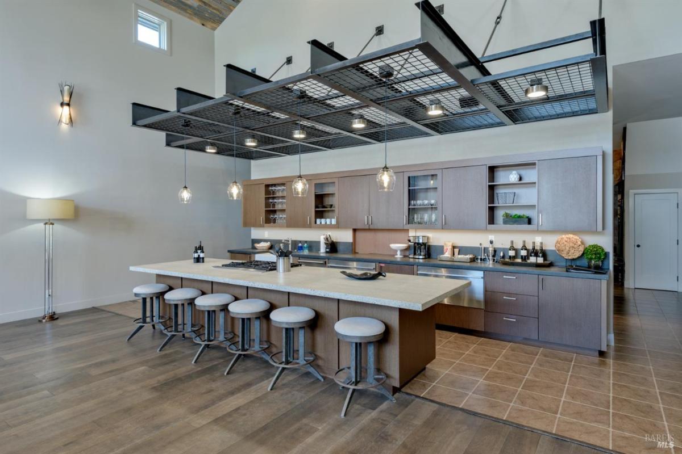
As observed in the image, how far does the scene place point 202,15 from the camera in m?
7.31

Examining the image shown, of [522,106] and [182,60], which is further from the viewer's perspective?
[182,60]

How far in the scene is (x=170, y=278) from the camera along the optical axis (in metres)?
4.72

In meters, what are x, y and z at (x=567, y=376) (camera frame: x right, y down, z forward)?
(2.01, 1.33, 3.28)

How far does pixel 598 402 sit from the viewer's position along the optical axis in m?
2.80

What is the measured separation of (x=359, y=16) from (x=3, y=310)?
6.55m

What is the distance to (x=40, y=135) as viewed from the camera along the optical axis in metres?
5.40

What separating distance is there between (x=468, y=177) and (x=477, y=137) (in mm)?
641

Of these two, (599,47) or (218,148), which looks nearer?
(599,47)

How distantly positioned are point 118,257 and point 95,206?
928 millimetres

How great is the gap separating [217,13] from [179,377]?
700 cm

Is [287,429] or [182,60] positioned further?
[182,60]

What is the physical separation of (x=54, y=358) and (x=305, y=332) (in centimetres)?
263

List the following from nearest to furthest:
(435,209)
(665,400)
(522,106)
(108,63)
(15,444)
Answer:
(15,444)
(665,400)
(522,106)
(435,209)
(108,63)

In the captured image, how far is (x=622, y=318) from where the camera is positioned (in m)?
5.30

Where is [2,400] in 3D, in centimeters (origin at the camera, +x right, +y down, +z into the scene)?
(-263, 135, 288)

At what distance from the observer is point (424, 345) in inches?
130

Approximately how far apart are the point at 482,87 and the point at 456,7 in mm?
2248

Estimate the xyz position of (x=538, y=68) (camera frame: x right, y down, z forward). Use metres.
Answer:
(1.51, -1.21, 2.83)

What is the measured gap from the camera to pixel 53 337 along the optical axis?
447 cm

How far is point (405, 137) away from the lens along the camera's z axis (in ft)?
17.7

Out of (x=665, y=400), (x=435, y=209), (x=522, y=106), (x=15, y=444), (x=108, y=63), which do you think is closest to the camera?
(x=15, y=444)

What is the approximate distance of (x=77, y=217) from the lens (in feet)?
19.1
